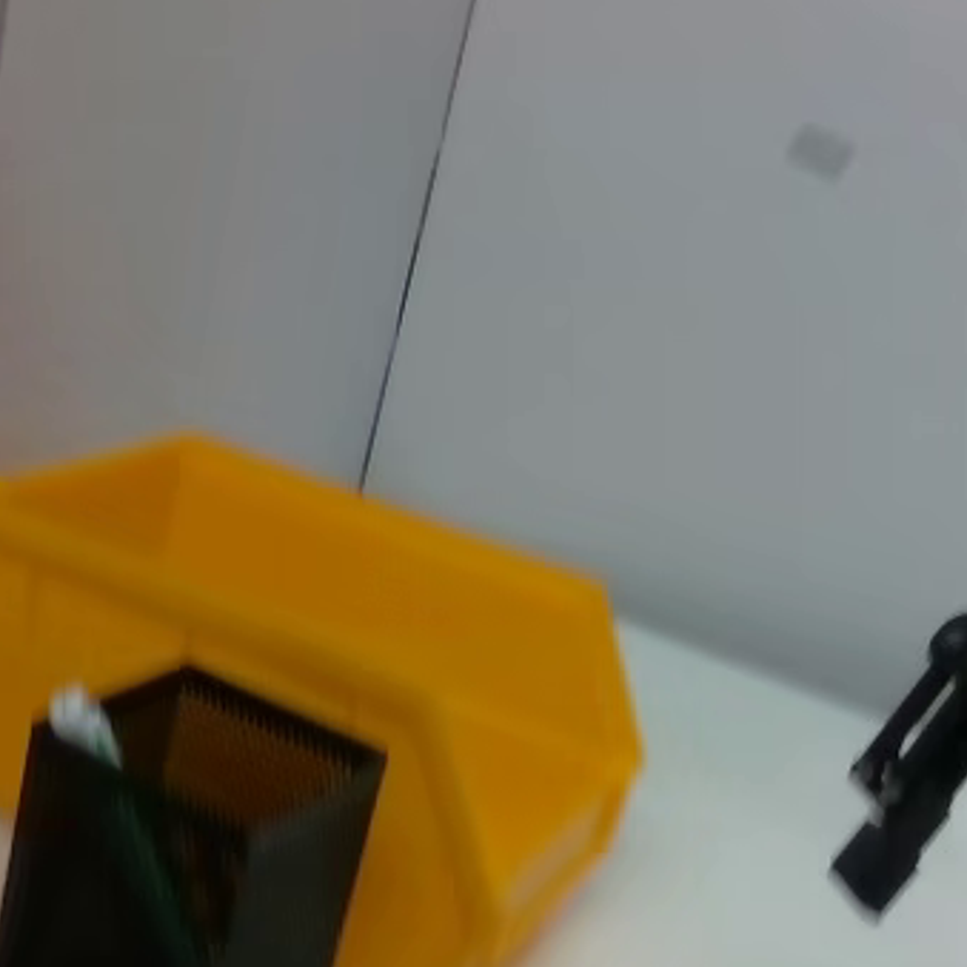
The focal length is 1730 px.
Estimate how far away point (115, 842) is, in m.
0.44
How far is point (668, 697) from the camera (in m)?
0.86
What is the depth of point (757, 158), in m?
0.91
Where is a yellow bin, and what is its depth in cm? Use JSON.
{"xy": [440, 646], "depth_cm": 64.7}
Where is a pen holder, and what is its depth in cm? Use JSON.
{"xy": [181, 879], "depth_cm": 43.7}
